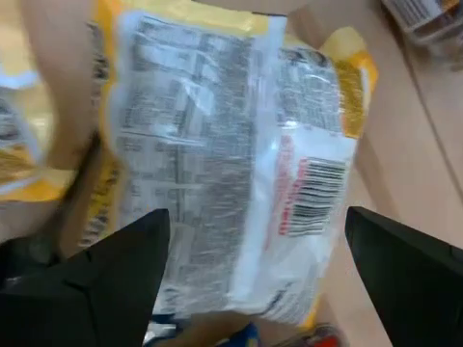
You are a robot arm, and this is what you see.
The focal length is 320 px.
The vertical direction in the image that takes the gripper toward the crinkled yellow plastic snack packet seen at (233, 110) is up.
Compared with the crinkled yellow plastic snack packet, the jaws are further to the right in the image.
